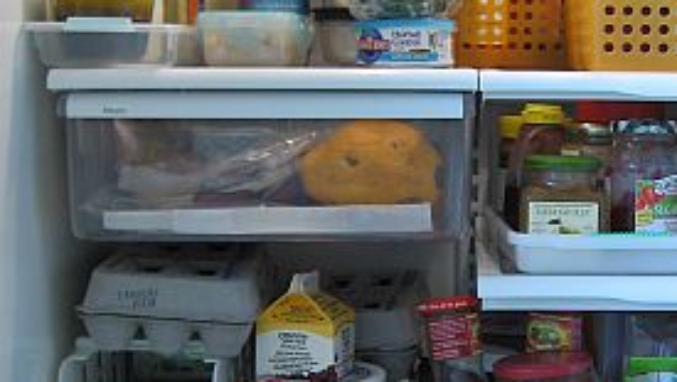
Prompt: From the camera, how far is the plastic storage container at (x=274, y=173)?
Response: I'd say 179 centimetres.

